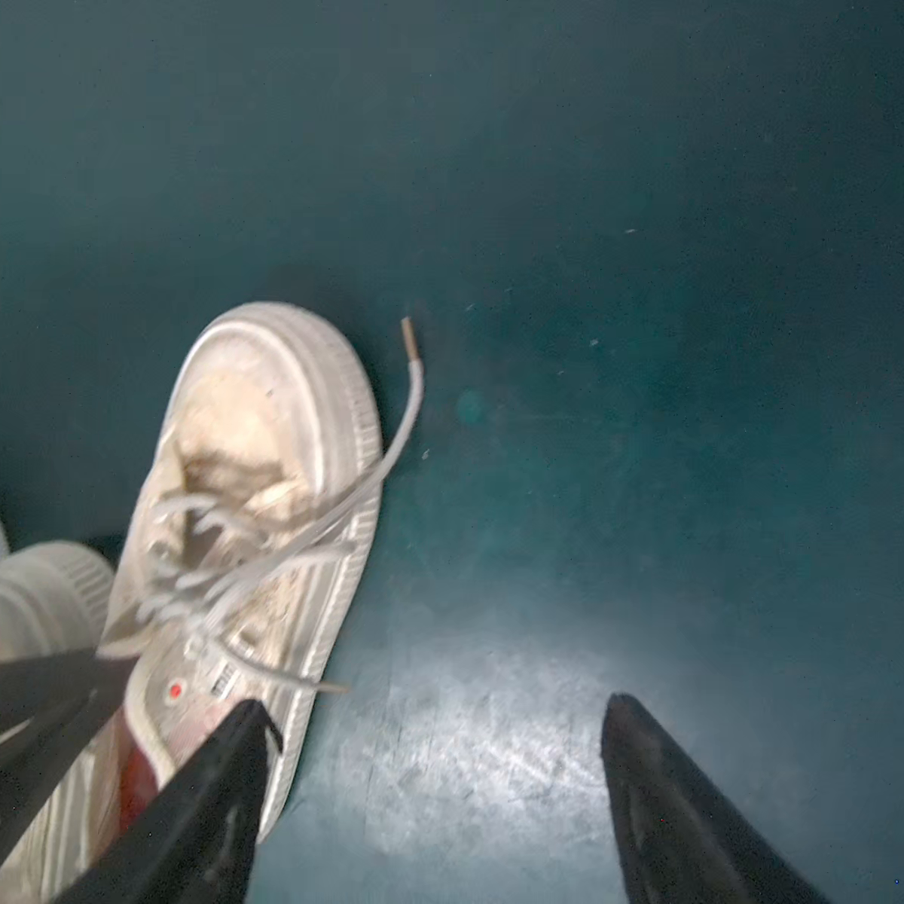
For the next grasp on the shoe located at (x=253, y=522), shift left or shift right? left
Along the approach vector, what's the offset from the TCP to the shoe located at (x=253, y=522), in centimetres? 11.4 centimetres
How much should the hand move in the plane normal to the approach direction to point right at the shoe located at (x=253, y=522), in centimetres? 6.8 centimetres to the left; 3.3 centimetres down
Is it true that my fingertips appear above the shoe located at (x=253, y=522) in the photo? no
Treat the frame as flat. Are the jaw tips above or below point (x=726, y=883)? above
